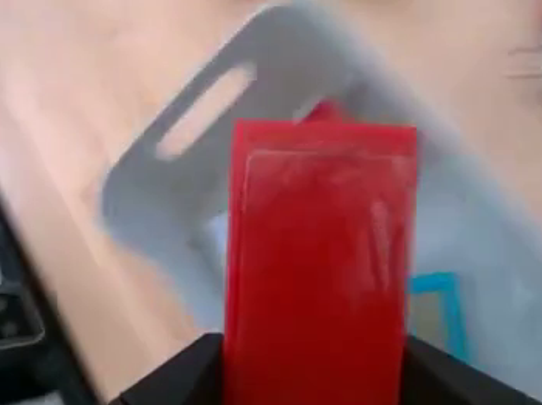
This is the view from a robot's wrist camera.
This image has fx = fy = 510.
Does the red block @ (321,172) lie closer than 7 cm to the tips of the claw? yes
